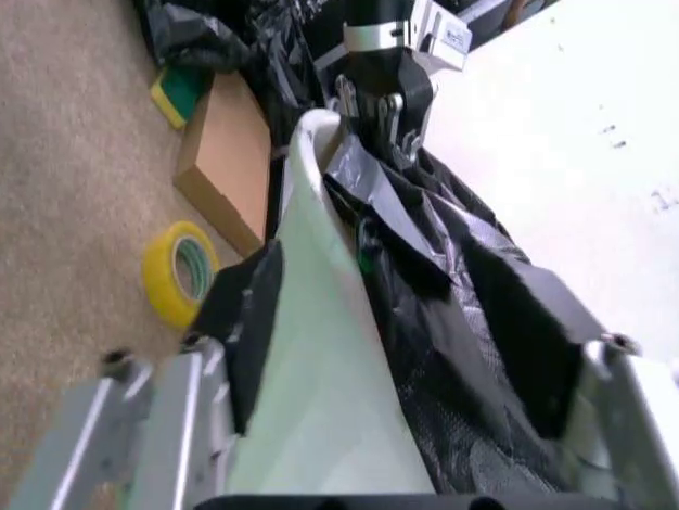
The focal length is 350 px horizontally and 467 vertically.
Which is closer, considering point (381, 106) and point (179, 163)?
point (381, 106)

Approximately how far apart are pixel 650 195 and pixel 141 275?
0.722 meters

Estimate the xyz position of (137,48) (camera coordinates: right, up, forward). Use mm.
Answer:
(-342, 261, 586)

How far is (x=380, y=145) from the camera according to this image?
261 millimetres

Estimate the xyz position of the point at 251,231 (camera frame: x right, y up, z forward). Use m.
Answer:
(-0.175, 0.034, 0.692)

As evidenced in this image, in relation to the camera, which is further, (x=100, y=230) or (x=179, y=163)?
(x=179, y=163)

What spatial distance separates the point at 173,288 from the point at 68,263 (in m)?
0.125

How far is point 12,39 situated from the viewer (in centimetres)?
40.6

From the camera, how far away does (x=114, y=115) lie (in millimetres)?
514

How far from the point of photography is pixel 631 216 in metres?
0.485

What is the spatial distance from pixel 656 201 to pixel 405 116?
1.476 ft

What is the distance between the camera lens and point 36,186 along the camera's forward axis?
0.394 m

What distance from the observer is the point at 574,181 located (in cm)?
54.4

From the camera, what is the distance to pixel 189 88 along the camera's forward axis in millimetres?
637

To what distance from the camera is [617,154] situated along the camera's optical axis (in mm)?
533

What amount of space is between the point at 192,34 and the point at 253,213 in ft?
0.842

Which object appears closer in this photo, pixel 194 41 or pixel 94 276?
pixel 94 276

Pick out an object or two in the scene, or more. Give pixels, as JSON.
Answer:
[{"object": "trash bin", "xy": [324, 355]}, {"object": "yellow tape roll", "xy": [180, 272]}, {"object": "garbage bag", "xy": [460, 322]}]
